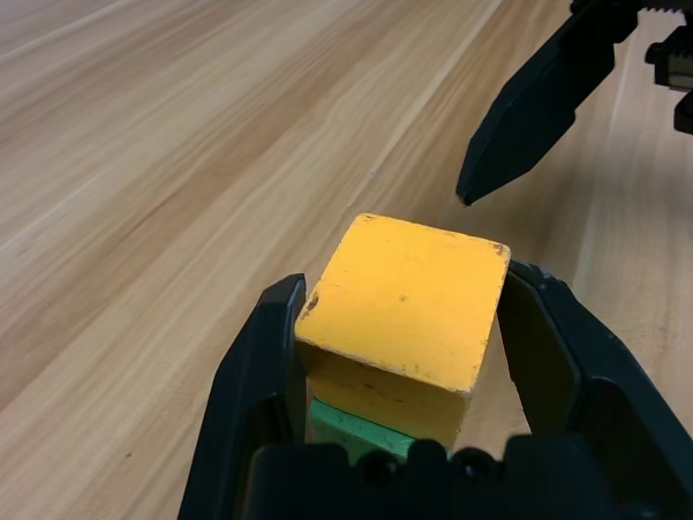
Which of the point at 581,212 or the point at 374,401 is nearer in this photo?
the point at 374,401

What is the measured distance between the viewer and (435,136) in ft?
1.122

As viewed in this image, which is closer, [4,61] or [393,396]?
[393,396]

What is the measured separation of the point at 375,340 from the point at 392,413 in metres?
0.021

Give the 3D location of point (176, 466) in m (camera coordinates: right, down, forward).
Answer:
(-0.073, 0.089, 0.194)

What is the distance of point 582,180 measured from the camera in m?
0.312

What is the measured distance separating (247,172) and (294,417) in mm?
243

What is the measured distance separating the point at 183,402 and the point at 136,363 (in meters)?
0.034

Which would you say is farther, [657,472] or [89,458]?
[89,458]

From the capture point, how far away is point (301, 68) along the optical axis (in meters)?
0.398

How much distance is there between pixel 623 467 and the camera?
3.12 inches

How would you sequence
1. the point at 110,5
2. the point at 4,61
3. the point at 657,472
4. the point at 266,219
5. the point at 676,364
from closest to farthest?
the point at 657,472
the point at 676,364
the point at 266,219
the point at 4,61
the point at 110,5

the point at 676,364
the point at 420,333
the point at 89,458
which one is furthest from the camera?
the point at 676,364

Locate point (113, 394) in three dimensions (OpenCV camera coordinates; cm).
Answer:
(-11.0, 6.4, 21.3)

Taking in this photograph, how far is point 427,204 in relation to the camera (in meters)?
0.297

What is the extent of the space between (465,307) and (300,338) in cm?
3.8

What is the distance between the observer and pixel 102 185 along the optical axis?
303mm

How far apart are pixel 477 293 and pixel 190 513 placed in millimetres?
71

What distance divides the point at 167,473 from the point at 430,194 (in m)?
0.219

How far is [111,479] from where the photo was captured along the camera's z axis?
0.190m

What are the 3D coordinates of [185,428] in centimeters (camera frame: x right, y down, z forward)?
(-7.3, 7.6, 20.4)

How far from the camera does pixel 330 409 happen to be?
122 millimetres

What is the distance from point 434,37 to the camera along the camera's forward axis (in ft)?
1.441
